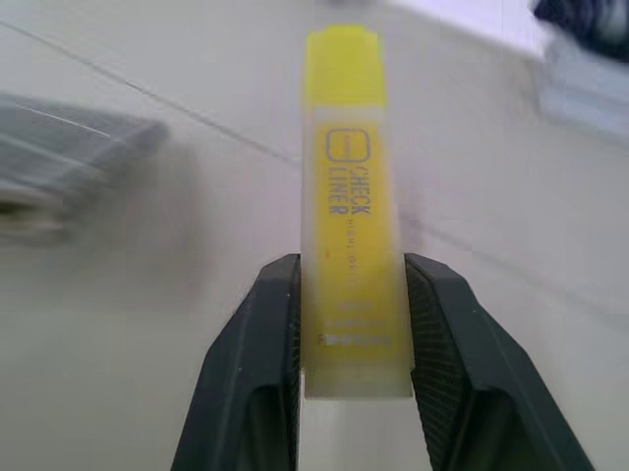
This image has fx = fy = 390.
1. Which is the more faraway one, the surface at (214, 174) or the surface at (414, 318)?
The surface at (214, 174)
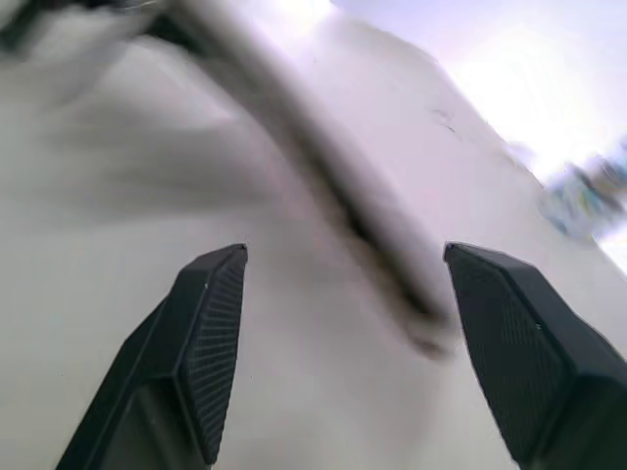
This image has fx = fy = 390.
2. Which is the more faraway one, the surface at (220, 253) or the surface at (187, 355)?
The surface at (220, 253)
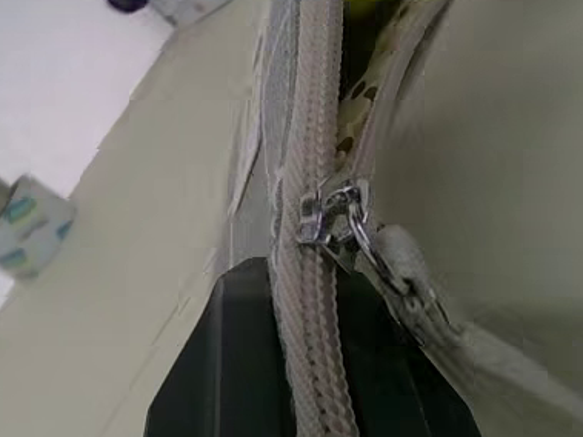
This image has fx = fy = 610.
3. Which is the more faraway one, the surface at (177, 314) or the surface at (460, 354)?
The surface at (177, 314)
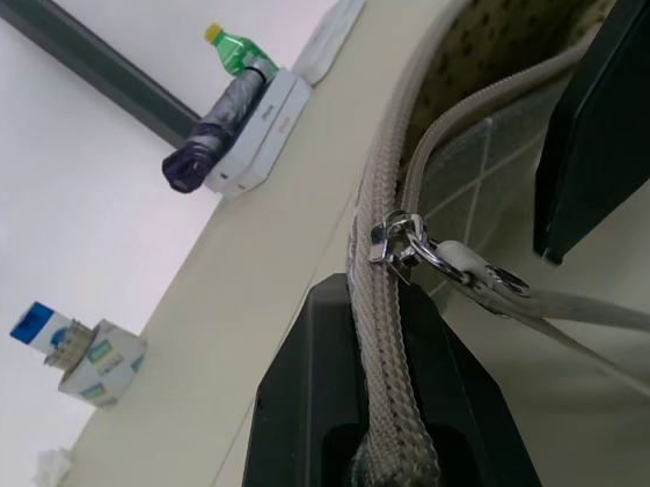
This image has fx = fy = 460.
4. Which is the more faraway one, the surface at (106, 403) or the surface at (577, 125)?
The surface at (106, 403)
